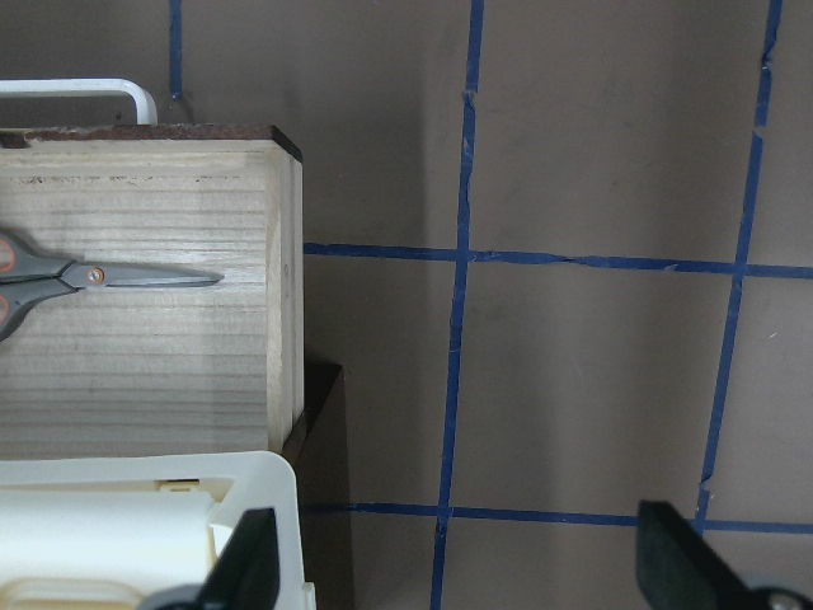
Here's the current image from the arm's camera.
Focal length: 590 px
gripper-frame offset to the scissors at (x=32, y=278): Left: 26.7 cm, up: 5.4 cm, forward: 24.2 cm.
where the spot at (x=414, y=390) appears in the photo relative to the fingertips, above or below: Above.
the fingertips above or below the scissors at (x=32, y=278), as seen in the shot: Below.
